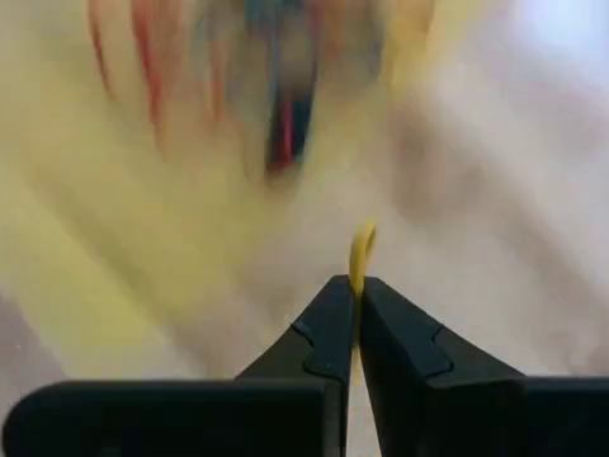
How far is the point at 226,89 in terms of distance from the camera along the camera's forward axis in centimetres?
22.9

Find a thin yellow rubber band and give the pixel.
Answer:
(360,258)

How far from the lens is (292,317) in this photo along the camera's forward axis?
0.215 meters

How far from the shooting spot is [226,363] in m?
0.213

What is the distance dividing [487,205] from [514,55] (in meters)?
0.091

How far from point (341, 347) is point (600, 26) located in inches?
10.90

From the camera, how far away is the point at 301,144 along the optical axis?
0.226 metres

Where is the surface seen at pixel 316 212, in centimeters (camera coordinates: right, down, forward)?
(0.7, -0.9, 22.2)

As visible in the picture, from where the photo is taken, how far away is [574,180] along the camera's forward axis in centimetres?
22.4

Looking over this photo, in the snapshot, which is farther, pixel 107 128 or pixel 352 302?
pixel 107 128

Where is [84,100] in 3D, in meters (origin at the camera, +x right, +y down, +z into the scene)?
(-0.120, -0.070, 0.229)

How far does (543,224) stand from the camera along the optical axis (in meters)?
0.221

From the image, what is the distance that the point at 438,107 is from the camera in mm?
229

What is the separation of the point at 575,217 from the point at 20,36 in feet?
1.063

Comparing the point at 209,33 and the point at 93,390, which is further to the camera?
the point at 209,33

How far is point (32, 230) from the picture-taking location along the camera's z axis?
0.220 m

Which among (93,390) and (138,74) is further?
(138,74)

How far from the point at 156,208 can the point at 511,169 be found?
0.641 feet
